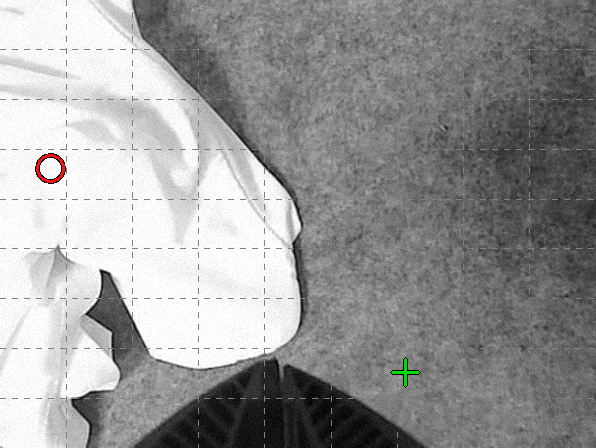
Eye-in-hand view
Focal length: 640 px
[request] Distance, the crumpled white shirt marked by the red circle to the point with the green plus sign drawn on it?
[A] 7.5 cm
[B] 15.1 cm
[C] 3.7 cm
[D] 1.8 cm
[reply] [B]
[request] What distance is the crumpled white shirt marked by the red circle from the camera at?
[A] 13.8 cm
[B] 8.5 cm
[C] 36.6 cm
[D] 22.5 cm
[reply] [D]
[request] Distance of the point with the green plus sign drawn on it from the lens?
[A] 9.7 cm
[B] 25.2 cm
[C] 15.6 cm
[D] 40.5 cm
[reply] [B]
